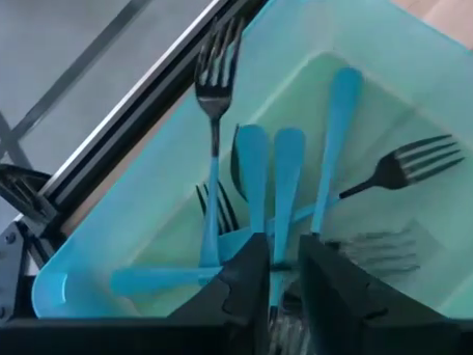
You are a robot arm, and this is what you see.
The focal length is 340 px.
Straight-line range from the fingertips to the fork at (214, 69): 0.113 m.
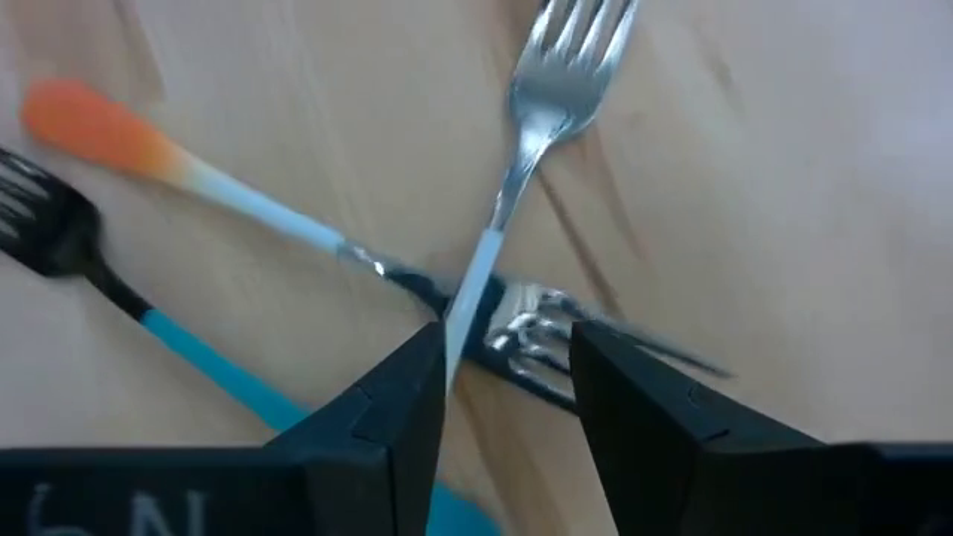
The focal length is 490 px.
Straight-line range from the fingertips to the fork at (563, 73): 0.075 m.
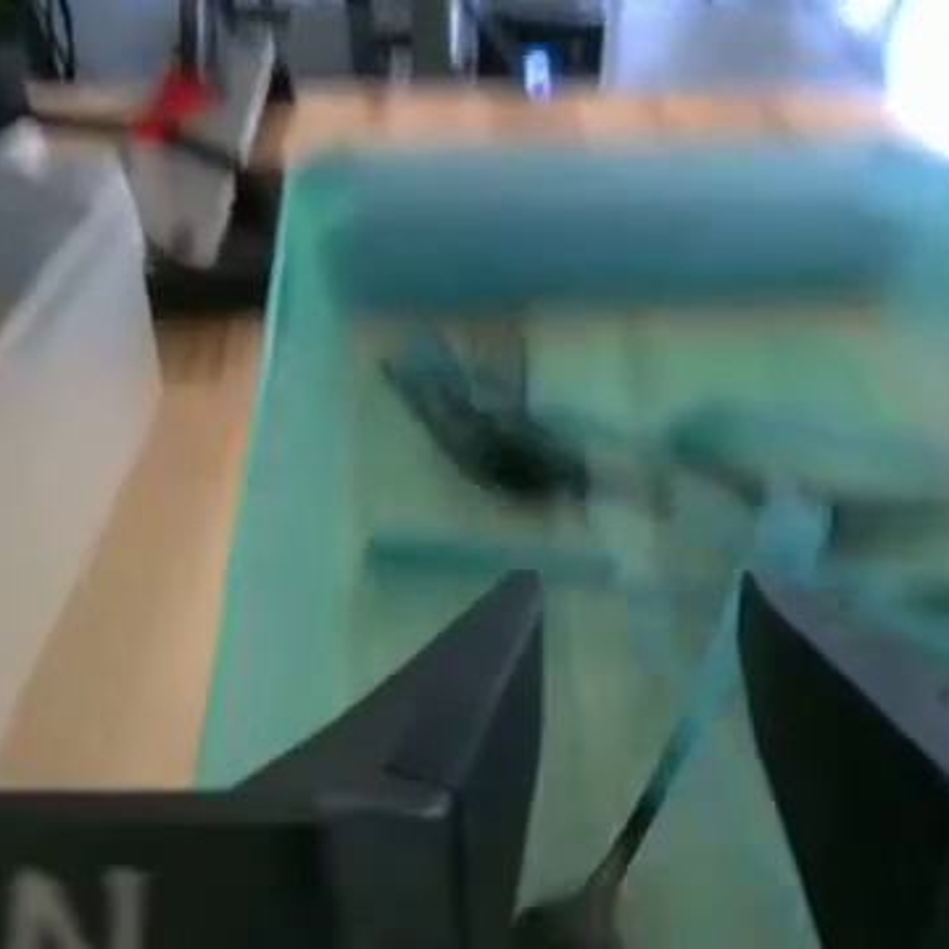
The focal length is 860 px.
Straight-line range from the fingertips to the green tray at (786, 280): 0.207 m.
